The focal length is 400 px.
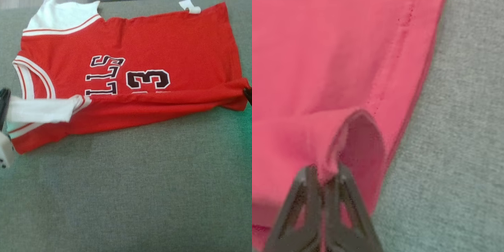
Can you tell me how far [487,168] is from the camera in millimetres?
158

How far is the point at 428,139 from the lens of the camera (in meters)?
0.161

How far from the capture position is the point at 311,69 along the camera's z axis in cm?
16.9

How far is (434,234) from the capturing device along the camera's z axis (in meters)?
0.144

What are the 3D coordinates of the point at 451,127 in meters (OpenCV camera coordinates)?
(0.028, 0.001, 0.165)

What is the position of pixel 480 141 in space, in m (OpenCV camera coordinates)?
(0.039, 0.006, 0.163)

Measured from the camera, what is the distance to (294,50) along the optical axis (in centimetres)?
17.5

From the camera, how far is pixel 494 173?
15.7cm

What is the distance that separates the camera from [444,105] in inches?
6.69

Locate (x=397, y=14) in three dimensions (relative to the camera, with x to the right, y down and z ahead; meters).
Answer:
(0.008, -0.051, 0.191)

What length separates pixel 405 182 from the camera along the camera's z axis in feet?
0.499

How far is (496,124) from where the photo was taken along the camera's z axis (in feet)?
0.549
